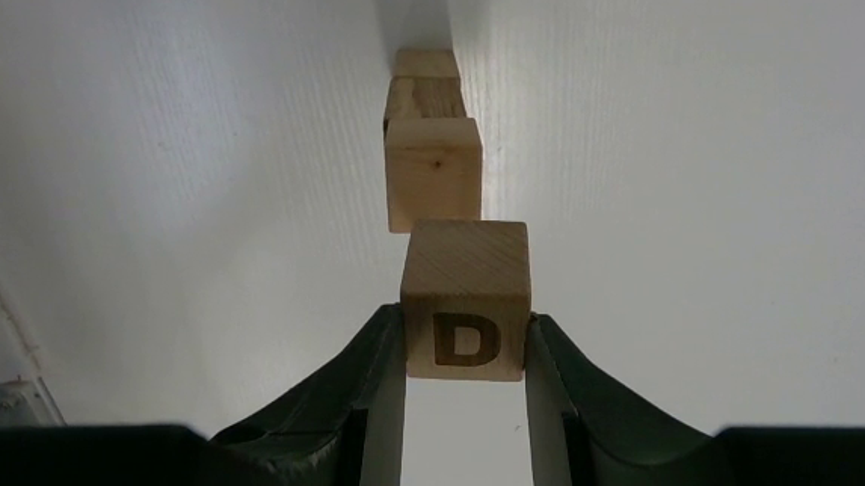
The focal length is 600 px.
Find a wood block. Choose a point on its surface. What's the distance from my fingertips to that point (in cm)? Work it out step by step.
Where the fingertips would meet: at (465, 326), depth ≈ 14.9 cm
Wood block: at (467, 284), depth ≈ 13.6 cm
Forward = object depth − fingertip depth = 13.6 − 14.9 = -1.3 cm
Right of the fingertips ≈ 0.1 cm
Down from the fingertips ≈ -1.1 cm
Total distance = √(forward² + right² + down²) = √((-1.3)² + 0.1² + (-1.1)²) = 1.7 cm
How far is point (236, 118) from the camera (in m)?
0.317
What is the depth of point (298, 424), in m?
0.078
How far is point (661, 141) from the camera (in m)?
0.342
